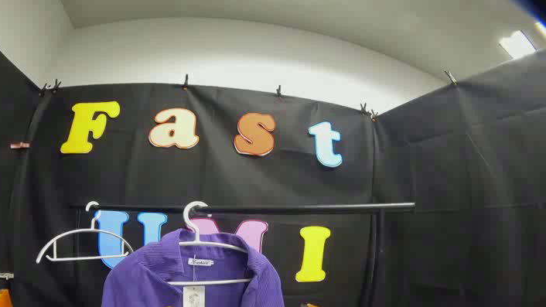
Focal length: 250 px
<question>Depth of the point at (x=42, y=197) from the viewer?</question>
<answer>74.3cm</answer>
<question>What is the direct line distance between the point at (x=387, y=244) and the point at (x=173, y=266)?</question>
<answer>114.1cm</answer>
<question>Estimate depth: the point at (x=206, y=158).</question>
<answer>109.0cm</answer>
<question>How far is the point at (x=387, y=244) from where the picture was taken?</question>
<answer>113.4cm</answer>
